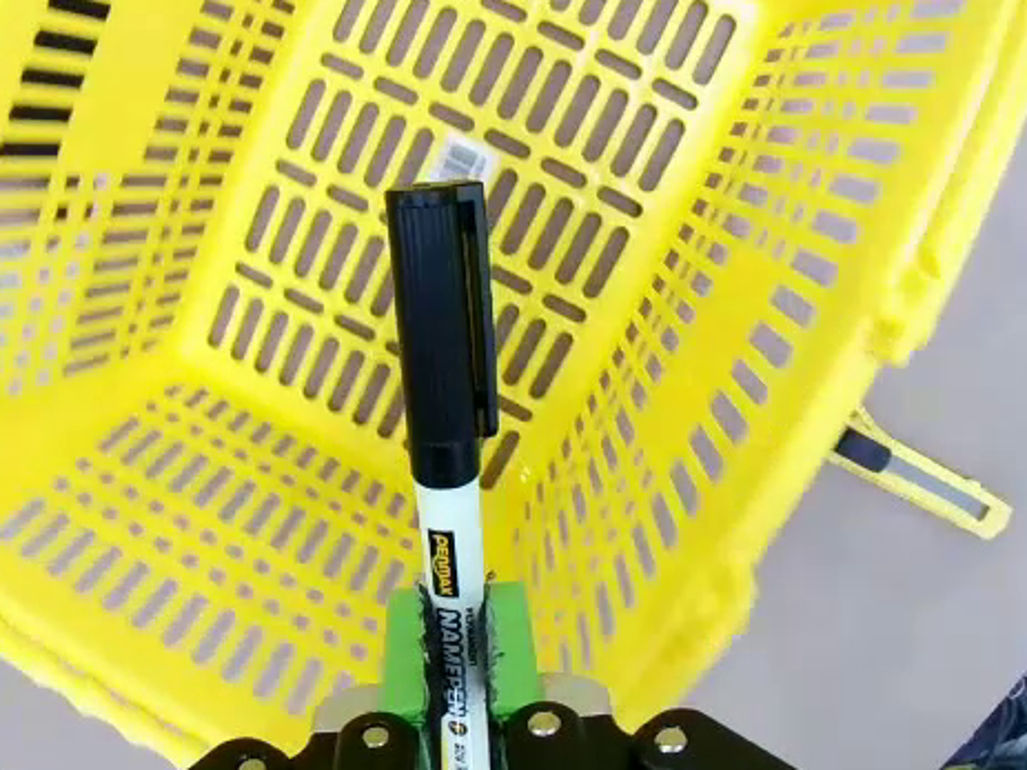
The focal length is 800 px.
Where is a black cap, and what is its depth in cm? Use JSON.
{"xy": [435, 218], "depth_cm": 11.4}
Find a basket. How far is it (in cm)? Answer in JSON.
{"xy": [735, 80], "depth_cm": 31.1}
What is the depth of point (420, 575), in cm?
33.9
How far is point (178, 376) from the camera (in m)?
0.387
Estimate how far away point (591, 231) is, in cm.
34.8
